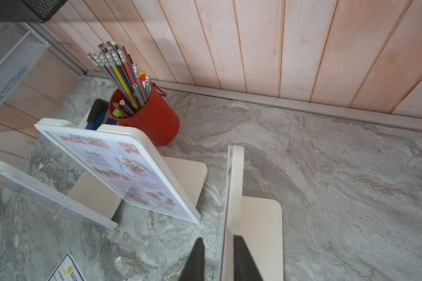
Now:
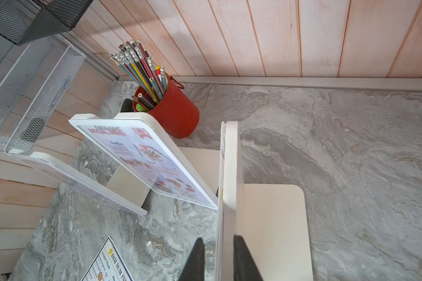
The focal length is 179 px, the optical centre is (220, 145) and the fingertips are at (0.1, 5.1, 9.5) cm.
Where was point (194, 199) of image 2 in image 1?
[171, 212]
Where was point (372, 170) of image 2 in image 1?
[337, 188]
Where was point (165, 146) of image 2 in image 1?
[153, 162]
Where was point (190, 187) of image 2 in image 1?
[171, 201]
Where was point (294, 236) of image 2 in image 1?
[270, 248]
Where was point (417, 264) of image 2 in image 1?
[370, 271]
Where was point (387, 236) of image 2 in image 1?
[347, 247]
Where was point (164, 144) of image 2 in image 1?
[153, 161]
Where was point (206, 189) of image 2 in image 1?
[188, 202]
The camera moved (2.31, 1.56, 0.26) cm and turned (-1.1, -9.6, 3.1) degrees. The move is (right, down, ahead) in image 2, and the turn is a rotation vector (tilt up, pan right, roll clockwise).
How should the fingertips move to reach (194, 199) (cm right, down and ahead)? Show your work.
Same point in image 1: (171, 212)
Lens distortion: small
Without the rotation = (171, 212) rotated by (1.1, 9.6, -3.1) degrees = (206, 208)
Parallax in x = 206 − 194 = 12 px
Pixels from centre = 206 − 220 = -14 px
Depth = (focal length × move right − pixels from centre × move ahead) ÷ parallax = (179 × 2.31 − (-14) × 0.26) ÷ 12 = (413.49 − (-3.64)) ÷ 12 = 417.13 ÷ 12 = 34.8 cm
Right of the camera ≈ -5.1 cm
Down from the camera ≈ 9.8 cm
From the fingertips = (right, down, depth) − fingertips = (-5.1, 9.8, 34.8) − (0.1, 5.1, 9.5) = (-5.2, 4.7, 25.3) cm
Between the fingers? no
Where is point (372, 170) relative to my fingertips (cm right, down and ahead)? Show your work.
Same point in image 1: (337, 188)
Lens distortion: small
Without the rotation = (337, 188) rotated by (1.1, 9.6, -3.1) degrees = (387, 182)
Parallax in x = 387 − 372 = 15 px
Pixels from centre = 387 − 220 = 167 px
Depth = (focal length × move right − pixels from centre × move ahead) ÷ parallax = (179 × 2.31 − 167 × 0.26) ÷ 15 = (413.49 − 43.42) ÷ 15 = 370.07 ÷ 15 = 24.7 cm
Right of the camera ≈ 21.1 cm
Down from the camera ≈ 3.2 cm
From the fingertips = (right, down, depth) − fingertips = (21.1, 3.2, 24.7) − (0.1, 5.1, 9.5) = (21.0, -1.9, 15.2) cm
Between the fingers? no
